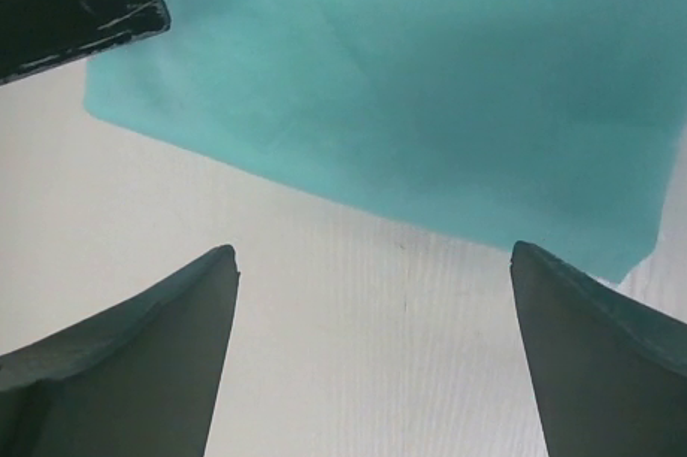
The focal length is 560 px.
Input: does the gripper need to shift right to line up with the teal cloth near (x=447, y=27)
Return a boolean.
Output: true
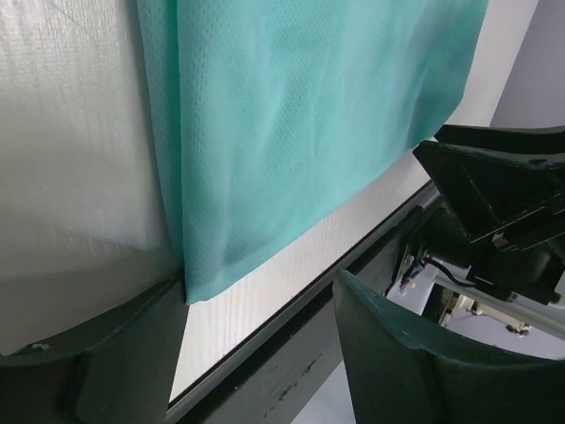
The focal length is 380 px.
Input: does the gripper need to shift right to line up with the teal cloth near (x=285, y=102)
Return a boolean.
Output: true
